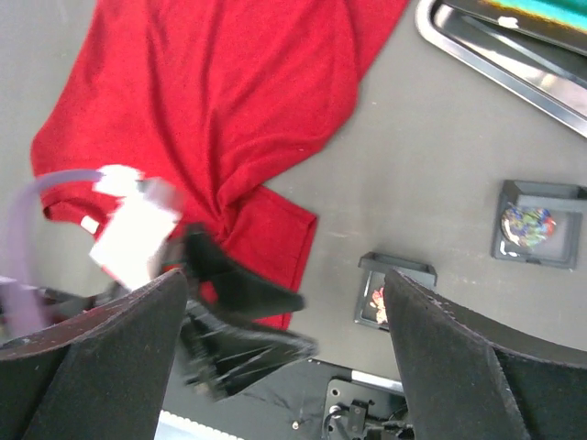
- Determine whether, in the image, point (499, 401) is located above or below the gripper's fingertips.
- Below.
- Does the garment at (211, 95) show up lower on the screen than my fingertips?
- No.
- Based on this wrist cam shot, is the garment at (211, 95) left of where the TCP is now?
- Yes.
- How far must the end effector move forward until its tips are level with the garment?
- 35.8 cm.
